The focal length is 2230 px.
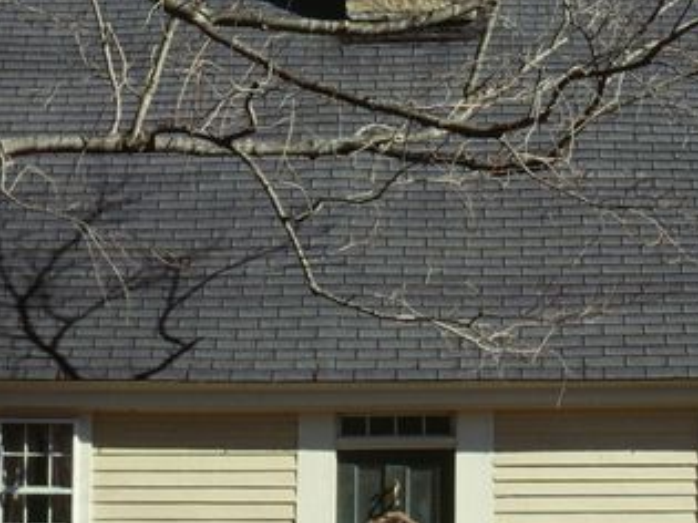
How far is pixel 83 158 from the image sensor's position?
1932cm

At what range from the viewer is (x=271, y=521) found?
1745 cm

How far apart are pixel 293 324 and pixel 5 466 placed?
2571 mm

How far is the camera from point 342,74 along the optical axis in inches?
791

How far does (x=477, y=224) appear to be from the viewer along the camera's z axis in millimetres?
18548

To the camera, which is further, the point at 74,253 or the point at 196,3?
the point at 74,253

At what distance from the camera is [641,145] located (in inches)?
752

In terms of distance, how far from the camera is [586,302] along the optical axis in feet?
57.8

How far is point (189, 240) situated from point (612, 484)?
4063mm

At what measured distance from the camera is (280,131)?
62.9 feet

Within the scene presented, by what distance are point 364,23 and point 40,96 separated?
9334 millimetres

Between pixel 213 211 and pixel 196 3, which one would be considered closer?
pixel 196 3

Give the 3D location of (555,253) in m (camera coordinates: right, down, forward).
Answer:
(1.68, -0.06, 18.21)

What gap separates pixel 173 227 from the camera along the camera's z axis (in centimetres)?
1863

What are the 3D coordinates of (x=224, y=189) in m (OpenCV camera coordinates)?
(-1.05, -0.61, 18.92)

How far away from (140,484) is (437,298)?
2784 millimetres

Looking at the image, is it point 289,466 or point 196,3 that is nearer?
point 196,3

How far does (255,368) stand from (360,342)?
33.4 inches

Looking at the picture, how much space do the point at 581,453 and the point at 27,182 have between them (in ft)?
17.6

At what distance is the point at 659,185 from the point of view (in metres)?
18.7

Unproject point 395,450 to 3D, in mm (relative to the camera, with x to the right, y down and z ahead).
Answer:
(367, 1495, 17567)
